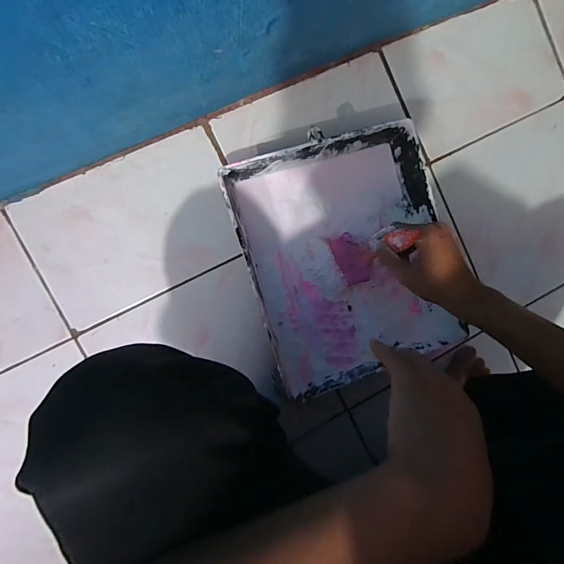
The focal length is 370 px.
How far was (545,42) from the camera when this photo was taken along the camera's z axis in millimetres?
580

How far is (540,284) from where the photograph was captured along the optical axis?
2.067ft

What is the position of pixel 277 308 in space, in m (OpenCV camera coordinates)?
(-0.006, 0.037, 0.548)

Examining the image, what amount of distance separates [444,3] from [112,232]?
1.944ft

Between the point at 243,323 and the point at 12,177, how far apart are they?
1.162 feet

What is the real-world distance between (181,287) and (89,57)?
0.31 meters

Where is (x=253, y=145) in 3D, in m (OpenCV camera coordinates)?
(-0.042, -0.209, 0.552)

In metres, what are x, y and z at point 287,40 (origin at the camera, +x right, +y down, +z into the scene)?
(0.007, -0.287, 0.422)

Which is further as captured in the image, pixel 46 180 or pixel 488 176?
pixel 488 176

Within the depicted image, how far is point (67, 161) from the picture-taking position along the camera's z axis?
48.2cm

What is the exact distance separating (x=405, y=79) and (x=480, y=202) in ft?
0.78

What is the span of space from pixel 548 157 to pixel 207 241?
1.954 feet

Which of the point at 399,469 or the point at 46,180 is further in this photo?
the point at 46,180

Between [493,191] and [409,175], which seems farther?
[493,191]

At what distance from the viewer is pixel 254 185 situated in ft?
1.77

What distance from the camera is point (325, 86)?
55.7 centimetres

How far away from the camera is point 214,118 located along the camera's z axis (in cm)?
54.1

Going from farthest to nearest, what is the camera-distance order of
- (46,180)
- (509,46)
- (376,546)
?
(509,46), (46,180), (376,546)

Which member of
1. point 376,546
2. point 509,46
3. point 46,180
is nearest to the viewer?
point 376,546

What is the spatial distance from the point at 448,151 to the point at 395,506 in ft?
1.80

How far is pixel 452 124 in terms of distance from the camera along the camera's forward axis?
576mm

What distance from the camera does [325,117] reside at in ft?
1.83

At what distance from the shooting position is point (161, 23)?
298 mm
